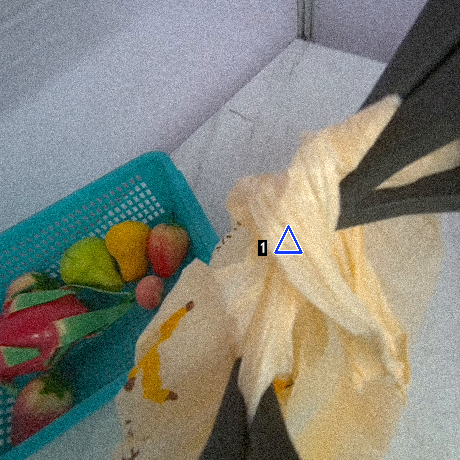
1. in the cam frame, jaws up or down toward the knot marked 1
up
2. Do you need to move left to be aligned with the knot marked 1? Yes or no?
no
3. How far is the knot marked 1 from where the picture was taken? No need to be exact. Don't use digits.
seven centimetres
